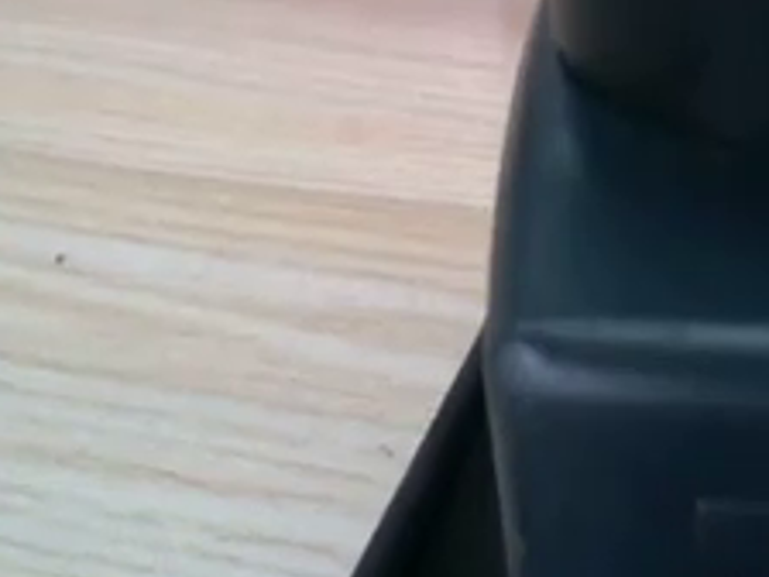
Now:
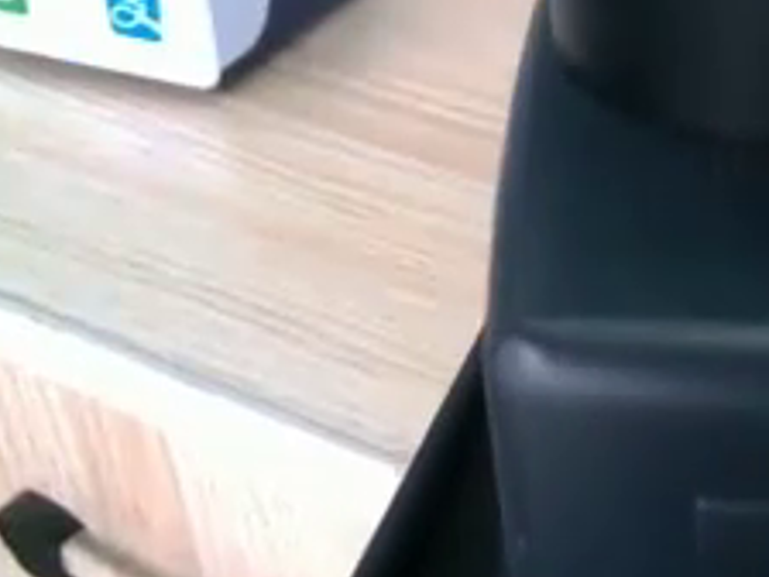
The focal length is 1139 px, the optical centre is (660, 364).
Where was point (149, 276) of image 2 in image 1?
out of view
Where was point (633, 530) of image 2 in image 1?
on the gripper
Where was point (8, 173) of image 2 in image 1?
out of view
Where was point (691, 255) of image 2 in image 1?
on the gripper
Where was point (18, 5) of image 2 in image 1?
out of view
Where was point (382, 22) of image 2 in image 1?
out of view
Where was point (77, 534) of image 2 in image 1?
out of view
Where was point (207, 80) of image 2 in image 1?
out of view
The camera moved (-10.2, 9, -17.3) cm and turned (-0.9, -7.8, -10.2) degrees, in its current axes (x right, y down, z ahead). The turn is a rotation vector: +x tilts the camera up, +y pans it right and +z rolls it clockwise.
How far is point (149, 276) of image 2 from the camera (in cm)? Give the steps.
In image 1: out of view, so can't triangulate
Estimated depth ~ 28.1 cm
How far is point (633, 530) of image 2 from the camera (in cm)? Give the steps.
In image 1: it moves with the camera, so can't triangulate
Estimated depth ~ 6.0 cm
